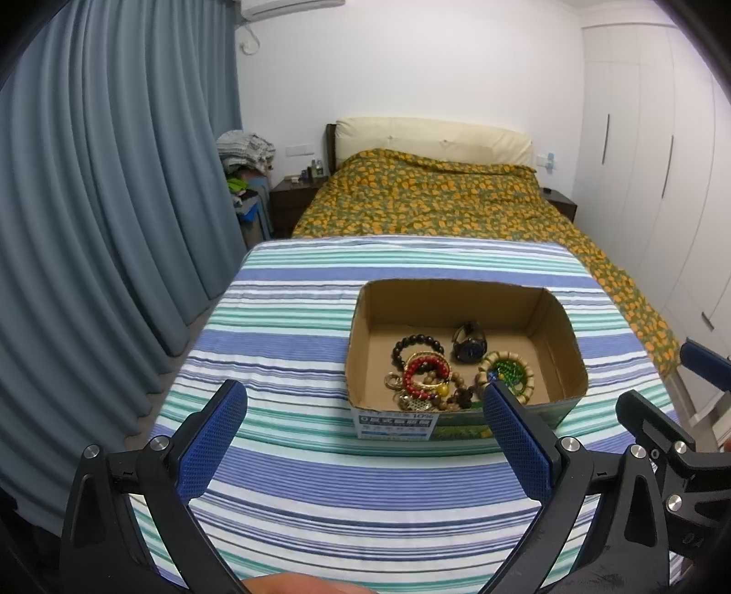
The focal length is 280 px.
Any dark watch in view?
Yes
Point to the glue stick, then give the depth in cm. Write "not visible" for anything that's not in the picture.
not visible
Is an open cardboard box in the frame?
Yes
